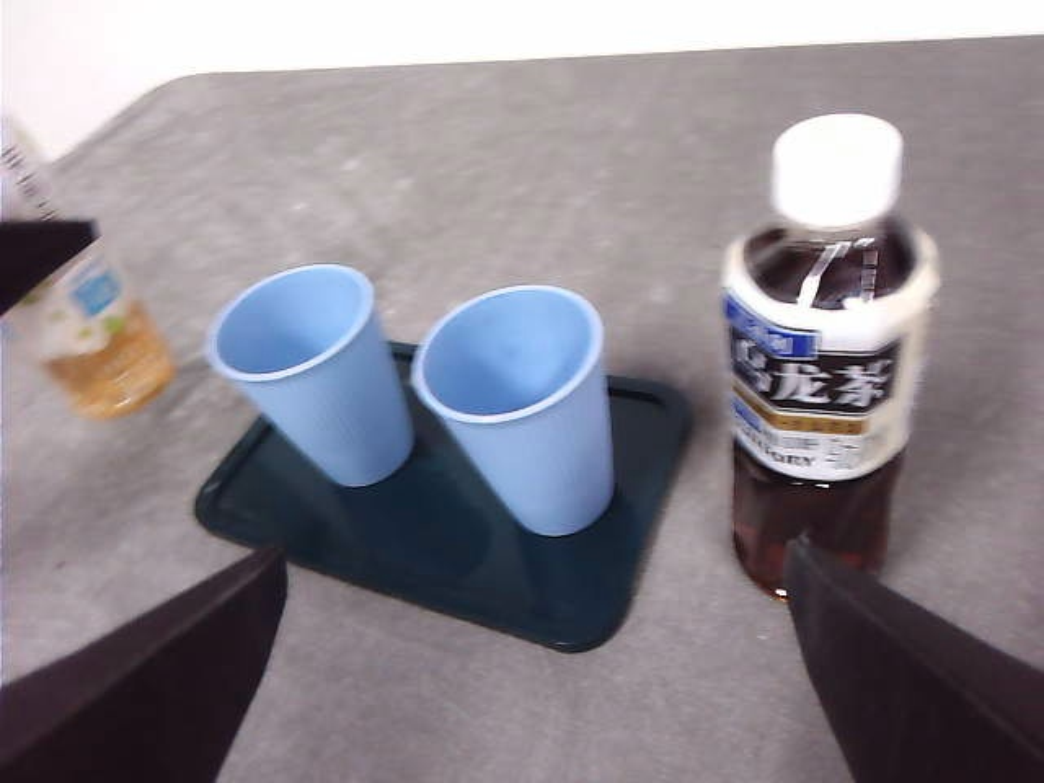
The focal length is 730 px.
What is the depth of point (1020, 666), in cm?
8.2
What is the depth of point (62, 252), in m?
0.34
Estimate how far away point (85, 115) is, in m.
1.03
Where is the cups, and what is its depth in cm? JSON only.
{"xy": [309, 376], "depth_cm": 34.2}
